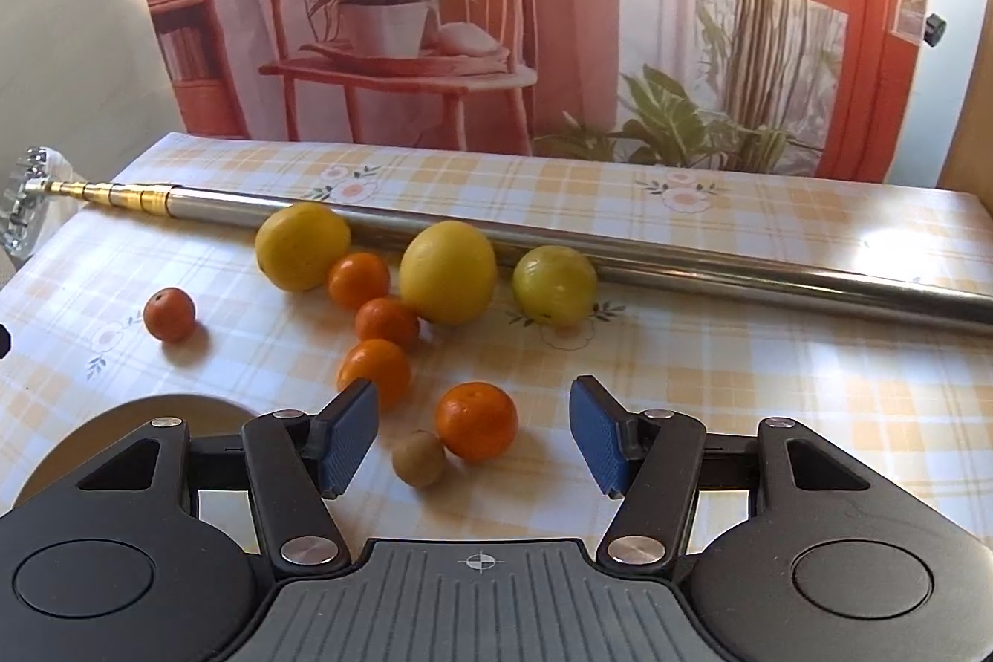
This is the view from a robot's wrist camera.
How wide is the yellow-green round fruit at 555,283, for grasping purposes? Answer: Close to 0.046 m.
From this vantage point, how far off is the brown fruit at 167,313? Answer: That's 0.319 m.
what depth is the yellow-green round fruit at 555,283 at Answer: I'd estimate 0.294 m.
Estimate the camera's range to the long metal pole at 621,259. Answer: About 0.322 m.
